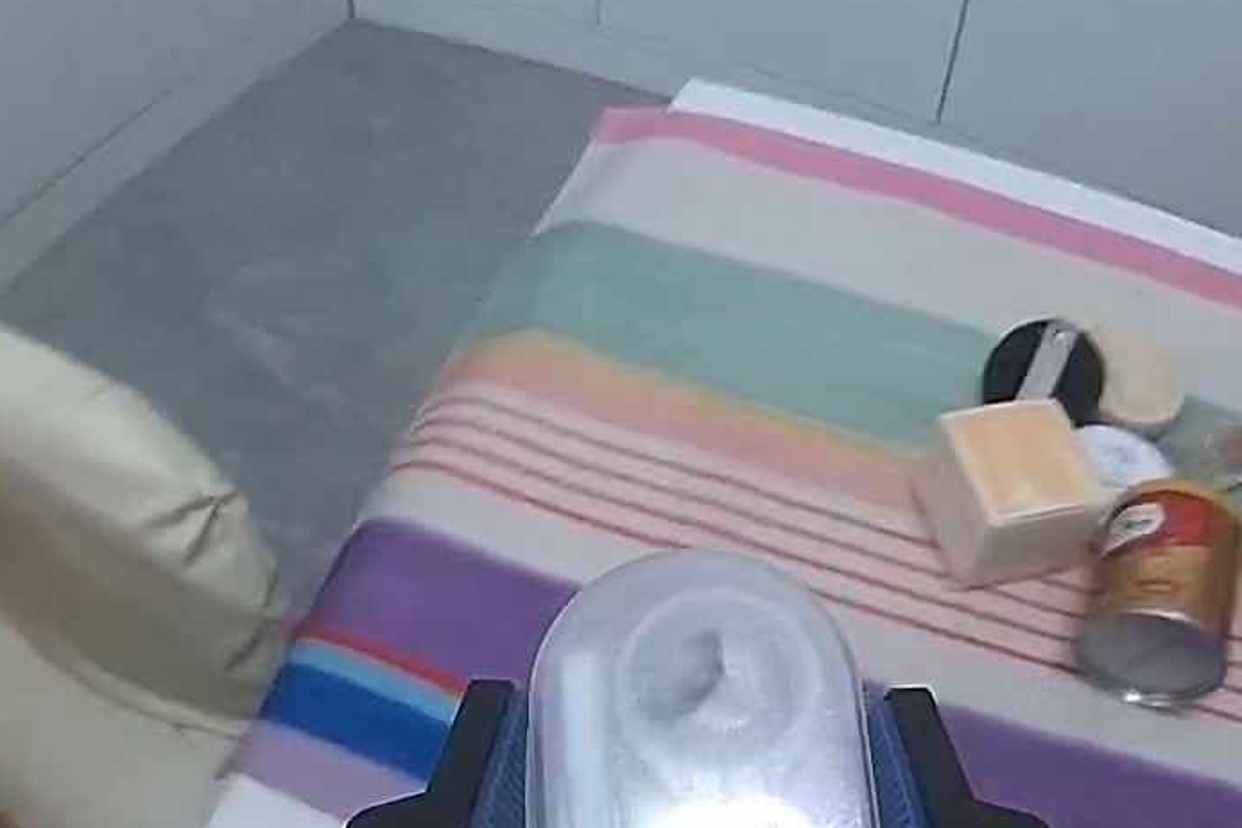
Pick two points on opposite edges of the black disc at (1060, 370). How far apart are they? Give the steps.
Physical size ≈ 5.2 cm
Endpoints: (990, 353), (1107, 382)
Apparent size = √((1107 - 990)² + (382 - 353)²) = 121 px
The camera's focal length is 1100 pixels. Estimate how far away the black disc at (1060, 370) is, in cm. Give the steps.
Distance from the camera = focal length · physical size / apparent size = 1100 · 5.2 / 121 = 47.3 cm
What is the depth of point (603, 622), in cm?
12.8
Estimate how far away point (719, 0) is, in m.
1.297
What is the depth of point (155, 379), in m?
1.040
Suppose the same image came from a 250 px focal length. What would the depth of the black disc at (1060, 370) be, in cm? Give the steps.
Distance from the camera = focal length · physical size / apparent size = 250 · 5.2 / 121 = 10.7 cm
